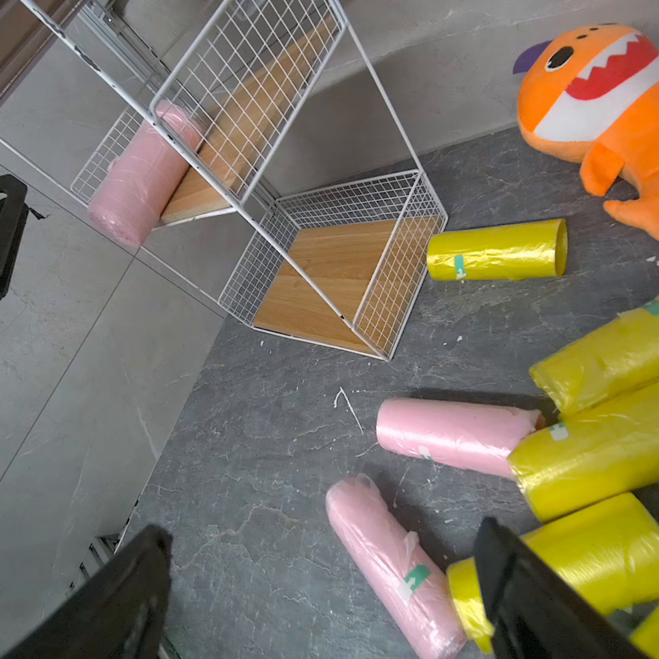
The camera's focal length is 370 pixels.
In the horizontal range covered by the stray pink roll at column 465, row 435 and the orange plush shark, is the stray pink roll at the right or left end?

left

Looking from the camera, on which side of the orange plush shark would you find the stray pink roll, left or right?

left

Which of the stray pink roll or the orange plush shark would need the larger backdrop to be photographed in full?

the orange plush shark

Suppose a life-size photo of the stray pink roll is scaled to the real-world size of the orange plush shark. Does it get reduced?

no

